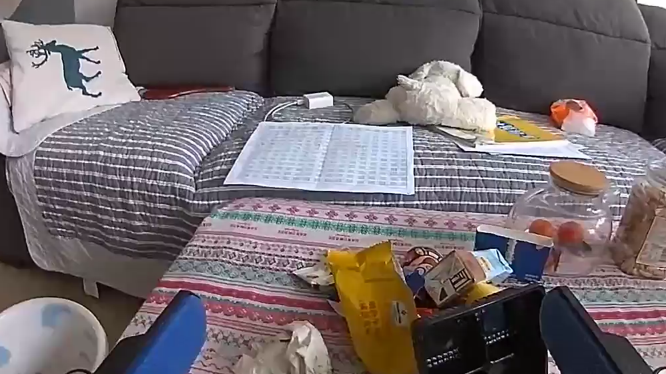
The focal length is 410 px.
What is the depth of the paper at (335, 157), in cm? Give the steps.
Real span ≈ 29.3 cm
Edge pixels: (240, 154), (413, 160)
Span in pixels = √((413 - 240)² + (160 - 154)²) = 173 px
Distance = focal length · real span / span in pixels = 410 · 29.3 / 173 = 69.4 cm
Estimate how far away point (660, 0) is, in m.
1.16
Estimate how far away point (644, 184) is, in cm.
48.5
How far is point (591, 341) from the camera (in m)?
0.08
